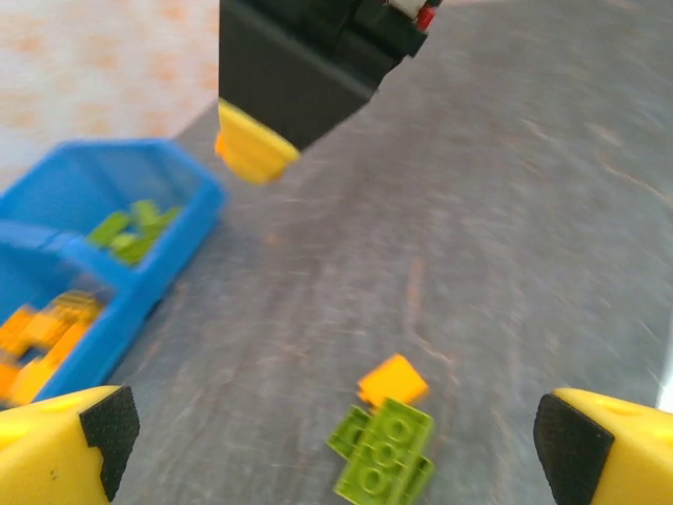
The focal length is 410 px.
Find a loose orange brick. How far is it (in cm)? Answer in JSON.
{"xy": [392, 379], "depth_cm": 29.9}
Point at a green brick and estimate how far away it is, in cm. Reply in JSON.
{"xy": [384, 452], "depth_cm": 24.6}
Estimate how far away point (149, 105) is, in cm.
66.9
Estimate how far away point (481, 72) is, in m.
0.547
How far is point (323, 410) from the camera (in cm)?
31.6
